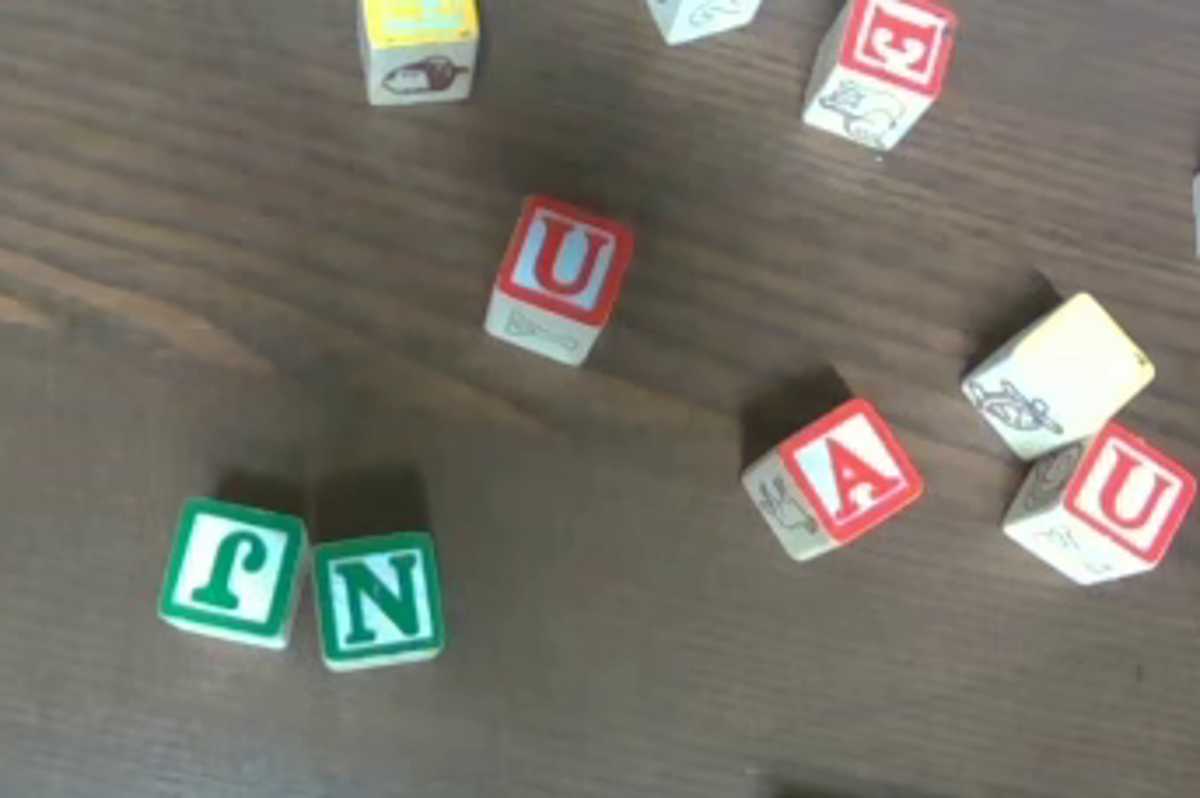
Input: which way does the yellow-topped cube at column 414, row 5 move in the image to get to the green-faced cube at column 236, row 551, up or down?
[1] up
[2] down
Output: 2
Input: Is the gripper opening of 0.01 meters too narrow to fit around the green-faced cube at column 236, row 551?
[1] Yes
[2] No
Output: 1
